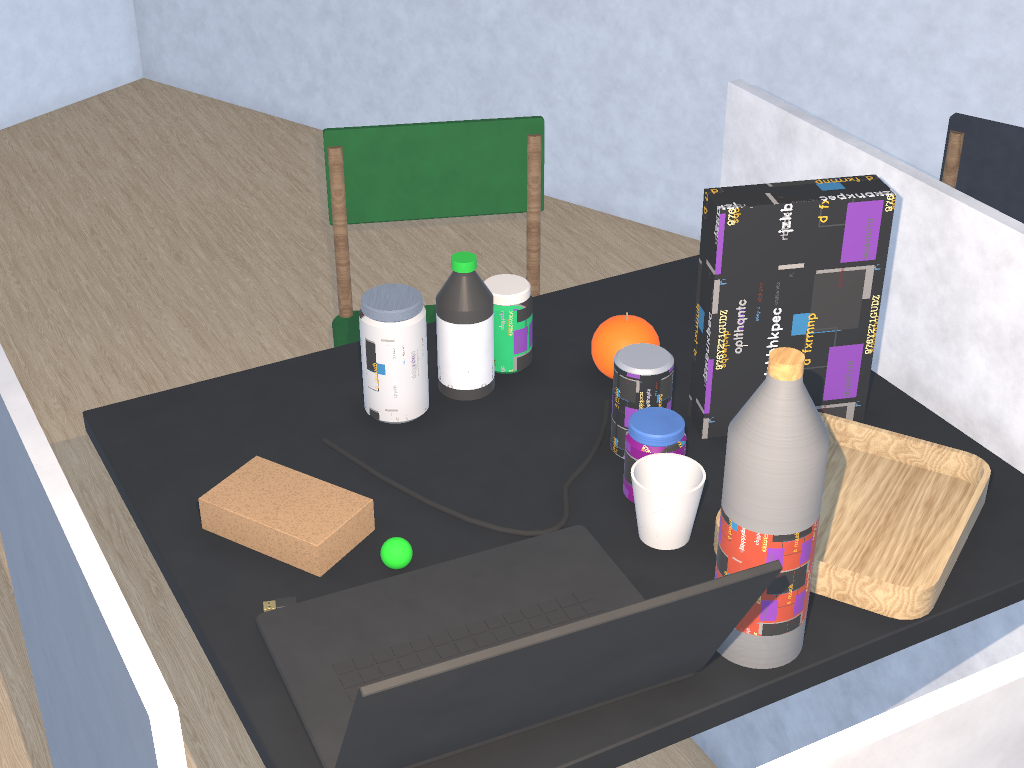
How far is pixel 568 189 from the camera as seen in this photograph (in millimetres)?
4521

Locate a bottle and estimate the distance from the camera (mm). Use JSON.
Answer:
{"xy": [773, 509], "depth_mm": 1281}

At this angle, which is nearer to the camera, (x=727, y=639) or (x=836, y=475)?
(x=727, y=639)

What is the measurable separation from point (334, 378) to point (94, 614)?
71.0 cm

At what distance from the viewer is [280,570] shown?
4.925ft

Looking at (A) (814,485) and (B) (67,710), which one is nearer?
(A) (814,485)

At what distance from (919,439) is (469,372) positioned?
52.2 centimetres

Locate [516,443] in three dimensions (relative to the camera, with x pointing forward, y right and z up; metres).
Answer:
(1.700, 0.005, -0.068)

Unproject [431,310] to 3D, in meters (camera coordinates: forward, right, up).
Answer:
(2.979, -0.162, 0.148)

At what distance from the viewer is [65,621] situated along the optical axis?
53.59 inches

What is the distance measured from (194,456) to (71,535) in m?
0.492

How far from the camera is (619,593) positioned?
145.1 cm

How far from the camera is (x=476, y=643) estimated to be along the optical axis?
1.388m

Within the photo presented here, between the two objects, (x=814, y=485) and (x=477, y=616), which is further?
(x=477, y=616)

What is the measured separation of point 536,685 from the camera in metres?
1.202

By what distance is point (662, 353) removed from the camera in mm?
1632

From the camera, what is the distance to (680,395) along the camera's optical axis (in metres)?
1.789

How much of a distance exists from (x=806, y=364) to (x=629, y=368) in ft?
0.722

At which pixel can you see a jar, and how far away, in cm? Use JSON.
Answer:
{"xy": [394, 353], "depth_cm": 168.0}
